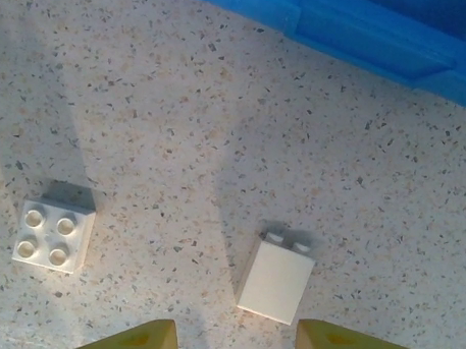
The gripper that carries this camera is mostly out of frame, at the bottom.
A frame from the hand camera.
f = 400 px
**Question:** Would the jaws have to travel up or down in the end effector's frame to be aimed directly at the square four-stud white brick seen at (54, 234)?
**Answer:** down

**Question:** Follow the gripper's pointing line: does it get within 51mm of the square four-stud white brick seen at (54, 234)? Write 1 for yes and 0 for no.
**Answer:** 0

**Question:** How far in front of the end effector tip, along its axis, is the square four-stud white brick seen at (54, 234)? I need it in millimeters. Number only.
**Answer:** 102

